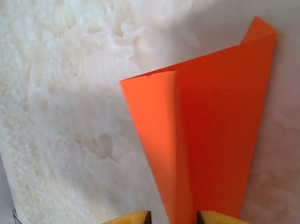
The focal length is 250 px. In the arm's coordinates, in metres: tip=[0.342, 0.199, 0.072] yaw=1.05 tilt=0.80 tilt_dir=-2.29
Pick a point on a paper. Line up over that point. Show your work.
Paper: pixel (212, 117)
Spot straight below the gripper: (246, 174)
Error right in the image ≈ -0.012 m
Error up in the image ≈ 0.031 m
Image right, in the arm's axes = (cos(yaw), sin(yaw)) = (cos(1.05), sin(1.05)) = (0.498, 0.867)
Image up, in the arm's axes = (-sin(yaw), cos(yaw)) = (-0.867, 0.498)
Move = error right × image right + error up × image up = -0.012 × (0.498, 0.867) + 0.031 × (-0.867, 0.498) = (-0.033, 0.005) m
Target = tip + move = (0.342, 0.199) + (-0.033, 0.005) = (0.309, 0.204) m
Distance to move = √((-0.033)² + 0.005²) = 0.033 m
Lined up before moving (within 0.02 m)? 0.033 ≥ 0.02, so no
